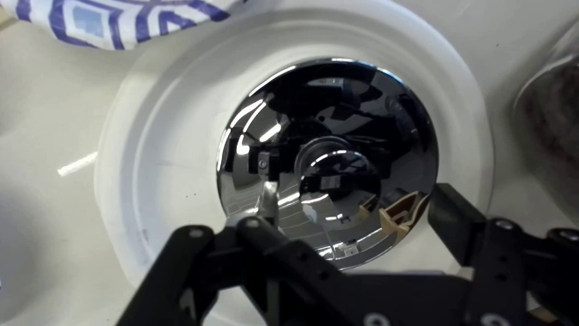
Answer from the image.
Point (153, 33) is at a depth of 13.5 centimeters.
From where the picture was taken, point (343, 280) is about 8.4 centimeters away.
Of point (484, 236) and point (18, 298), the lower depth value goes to point (484, 236).
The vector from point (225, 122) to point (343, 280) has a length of 12.8 centimeters.
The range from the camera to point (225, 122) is 18.9 centimeters.
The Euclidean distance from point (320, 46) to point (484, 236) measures 12.0 centimeters.
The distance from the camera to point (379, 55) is 17.8 centimeters.
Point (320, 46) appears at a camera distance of 17.7 centimeters.
